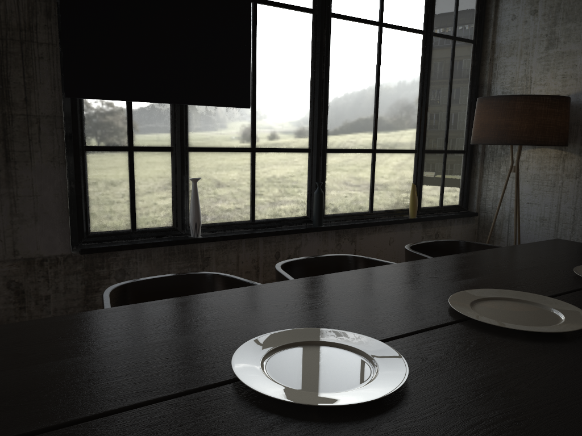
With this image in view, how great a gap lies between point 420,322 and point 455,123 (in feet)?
11.3

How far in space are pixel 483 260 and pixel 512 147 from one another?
1.74 metres

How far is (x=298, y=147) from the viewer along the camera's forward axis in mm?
3934

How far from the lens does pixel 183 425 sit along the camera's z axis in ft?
3.94

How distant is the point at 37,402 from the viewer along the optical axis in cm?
129

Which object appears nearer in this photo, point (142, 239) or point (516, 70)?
point (142, 239)

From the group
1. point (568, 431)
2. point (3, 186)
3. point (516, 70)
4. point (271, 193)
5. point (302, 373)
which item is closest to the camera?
point (568, 431)

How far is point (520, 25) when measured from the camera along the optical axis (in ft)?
15.0

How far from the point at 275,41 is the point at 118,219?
170 centimetres

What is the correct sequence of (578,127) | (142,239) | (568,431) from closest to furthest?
(568,431), (142,239), (578,127)

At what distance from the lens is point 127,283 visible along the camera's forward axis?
2398 millimetres

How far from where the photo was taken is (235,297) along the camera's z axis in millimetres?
2181

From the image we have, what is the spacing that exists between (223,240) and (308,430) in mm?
2439

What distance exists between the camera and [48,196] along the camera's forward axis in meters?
2.93

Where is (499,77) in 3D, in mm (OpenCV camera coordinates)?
(1984, -1494, 4797)

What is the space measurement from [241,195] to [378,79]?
1.59 metres

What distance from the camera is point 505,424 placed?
1235mm

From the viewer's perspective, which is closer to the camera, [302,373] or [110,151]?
[302,373]

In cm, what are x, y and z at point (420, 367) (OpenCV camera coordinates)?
(40, 41, 154)

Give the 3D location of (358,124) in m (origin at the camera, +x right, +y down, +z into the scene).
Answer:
(0.56, -0.92, 4.22)

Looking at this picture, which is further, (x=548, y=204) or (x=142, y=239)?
(x=548, y=204)

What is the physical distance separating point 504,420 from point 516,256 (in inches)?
81.5

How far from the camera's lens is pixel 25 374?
1.43m
